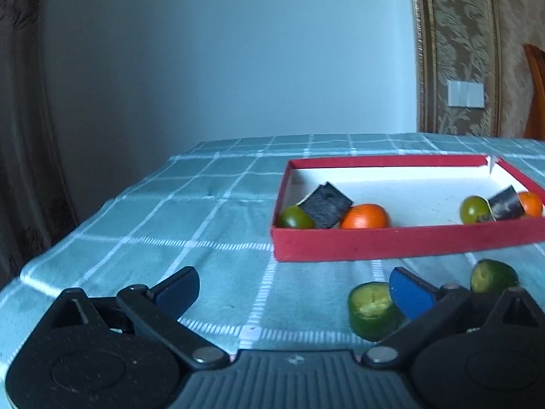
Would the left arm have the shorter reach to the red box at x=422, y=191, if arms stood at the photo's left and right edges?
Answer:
no
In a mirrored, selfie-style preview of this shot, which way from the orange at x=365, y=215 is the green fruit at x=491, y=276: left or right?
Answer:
left
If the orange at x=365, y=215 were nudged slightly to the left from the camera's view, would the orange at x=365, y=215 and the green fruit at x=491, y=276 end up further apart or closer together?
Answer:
further apart
